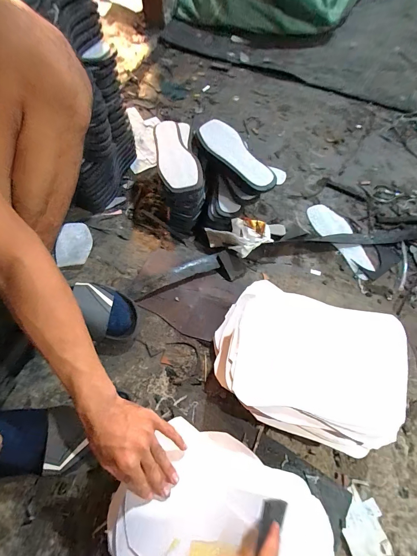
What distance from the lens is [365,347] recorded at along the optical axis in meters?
0.48

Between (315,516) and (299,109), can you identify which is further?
(299,109)

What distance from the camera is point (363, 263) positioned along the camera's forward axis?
71.0cm

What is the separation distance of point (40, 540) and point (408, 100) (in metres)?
1.40

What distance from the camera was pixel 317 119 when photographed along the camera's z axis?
3.031ft

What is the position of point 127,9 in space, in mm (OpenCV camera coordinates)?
(-381, -1271, 1338)

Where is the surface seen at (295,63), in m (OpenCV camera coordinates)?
(0.319, -0.787, 1.039)

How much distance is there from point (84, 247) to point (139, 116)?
58.9cm

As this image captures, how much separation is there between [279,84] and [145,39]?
0.64 meters

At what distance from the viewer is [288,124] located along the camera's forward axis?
0.93m

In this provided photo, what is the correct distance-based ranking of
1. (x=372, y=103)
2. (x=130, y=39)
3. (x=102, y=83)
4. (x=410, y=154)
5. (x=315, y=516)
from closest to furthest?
(x=315, y=516)
(x=102, y=83)
(x=410, y=154)
(x=372, y=103)
(x=130, y=39)

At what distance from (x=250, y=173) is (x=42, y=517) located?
2.417ft

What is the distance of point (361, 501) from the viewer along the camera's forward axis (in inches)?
18.14

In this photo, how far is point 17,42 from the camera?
267 millimetres

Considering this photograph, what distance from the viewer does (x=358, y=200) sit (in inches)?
31.43

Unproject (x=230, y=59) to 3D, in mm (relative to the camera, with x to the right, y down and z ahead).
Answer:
(85, -845, 1097)

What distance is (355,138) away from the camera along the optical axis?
88.4cm

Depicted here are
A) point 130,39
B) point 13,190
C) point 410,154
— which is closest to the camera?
point 13,190

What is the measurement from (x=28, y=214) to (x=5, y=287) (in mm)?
110

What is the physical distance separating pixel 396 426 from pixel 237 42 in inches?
54.97

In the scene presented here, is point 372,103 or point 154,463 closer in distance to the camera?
point 154,463

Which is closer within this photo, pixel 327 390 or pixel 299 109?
pixel 327 390

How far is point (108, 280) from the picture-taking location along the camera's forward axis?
0.61 meters
